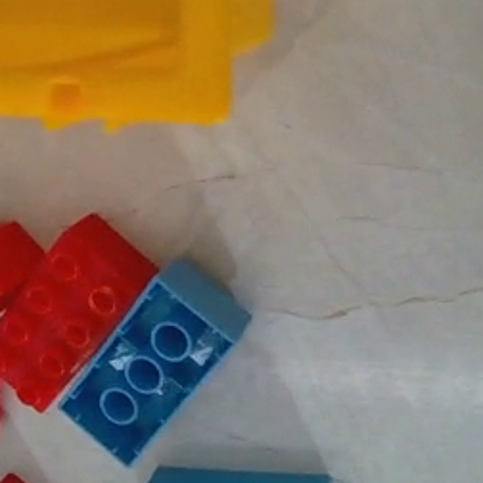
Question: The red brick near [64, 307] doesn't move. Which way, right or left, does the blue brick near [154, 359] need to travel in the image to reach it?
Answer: left

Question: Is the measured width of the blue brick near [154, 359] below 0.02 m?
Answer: no

